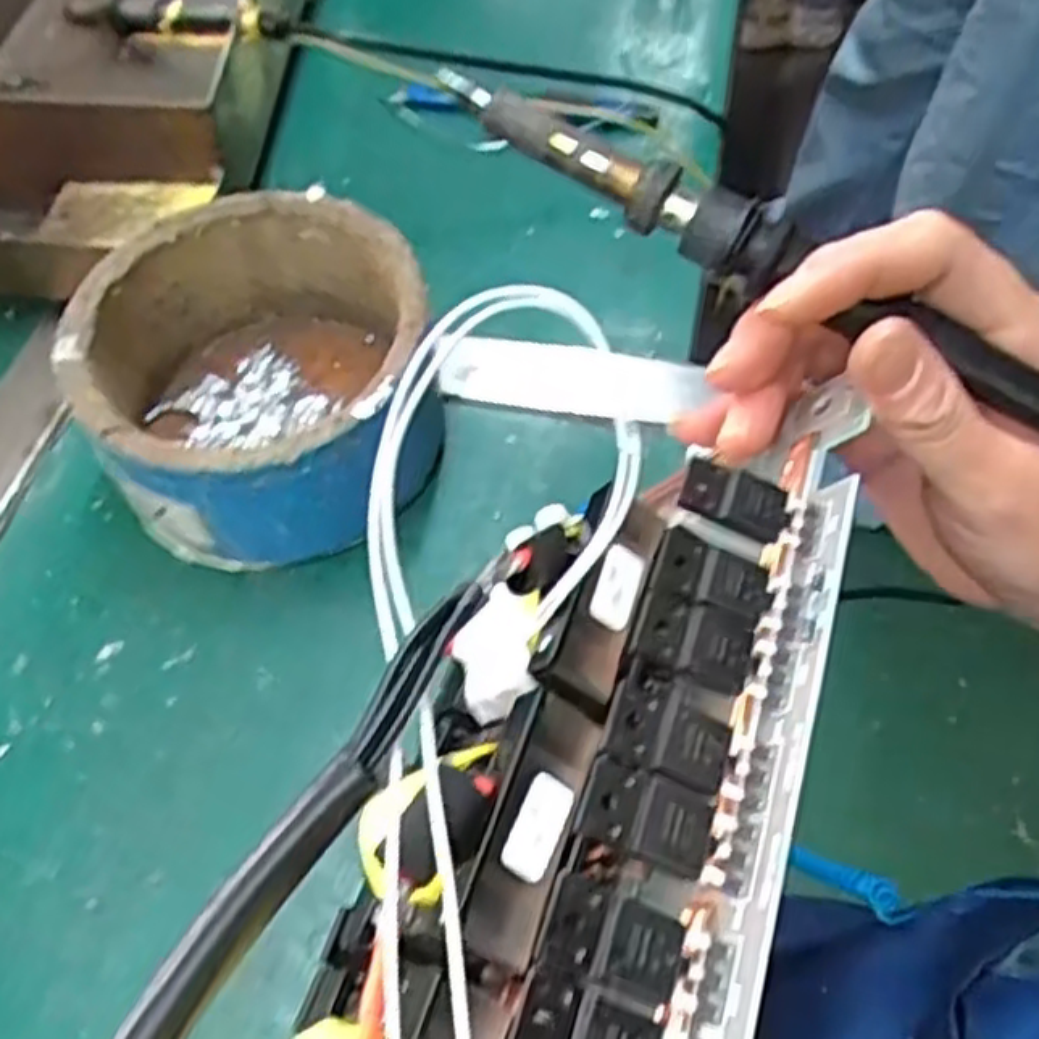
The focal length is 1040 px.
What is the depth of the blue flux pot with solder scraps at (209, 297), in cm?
36.9
